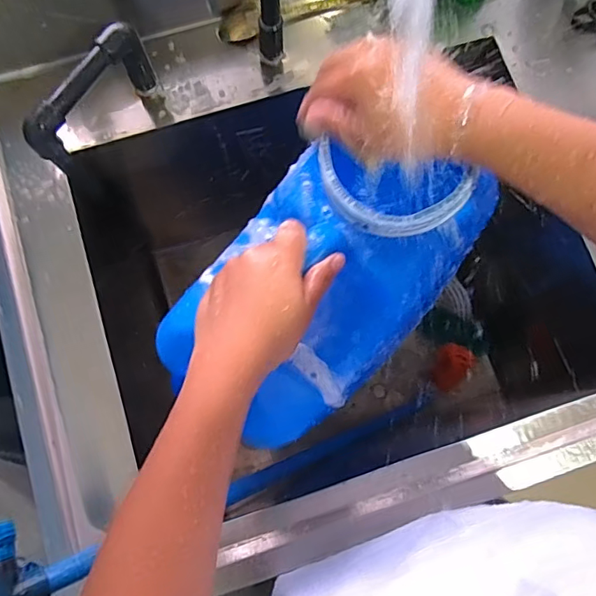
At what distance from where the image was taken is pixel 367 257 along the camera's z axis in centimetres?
39.5

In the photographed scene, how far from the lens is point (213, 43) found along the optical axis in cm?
58.1

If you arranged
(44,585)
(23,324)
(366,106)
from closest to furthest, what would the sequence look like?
(366,106)
(44,585)
(23,324)

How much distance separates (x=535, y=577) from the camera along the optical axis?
0.227m

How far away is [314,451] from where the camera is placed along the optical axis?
24.75 inches

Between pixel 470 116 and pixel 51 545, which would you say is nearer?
pixel 470 116

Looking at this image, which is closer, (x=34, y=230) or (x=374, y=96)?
(x=374, y=96)

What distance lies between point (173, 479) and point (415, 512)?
0.282m

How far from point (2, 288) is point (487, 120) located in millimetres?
478

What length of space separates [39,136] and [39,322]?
0.602 feet

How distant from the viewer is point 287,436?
410mm

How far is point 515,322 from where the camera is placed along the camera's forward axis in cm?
79.1

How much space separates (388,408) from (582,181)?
60.8 cm

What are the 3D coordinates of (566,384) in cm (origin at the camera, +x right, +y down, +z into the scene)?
(41.0, 13.3, 74.0)

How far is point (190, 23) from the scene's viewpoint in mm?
597

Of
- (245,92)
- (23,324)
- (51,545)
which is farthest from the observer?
(245,92)

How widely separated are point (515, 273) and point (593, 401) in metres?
0.319

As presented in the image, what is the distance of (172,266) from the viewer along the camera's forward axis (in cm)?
91.3

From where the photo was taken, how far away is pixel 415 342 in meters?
0.857

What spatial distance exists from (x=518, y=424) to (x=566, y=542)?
0.276 meters

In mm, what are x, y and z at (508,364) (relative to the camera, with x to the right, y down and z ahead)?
(348, 111, 803)

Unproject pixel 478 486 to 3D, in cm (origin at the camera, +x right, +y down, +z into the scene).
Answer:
(18.3, 19.2, 49.1)
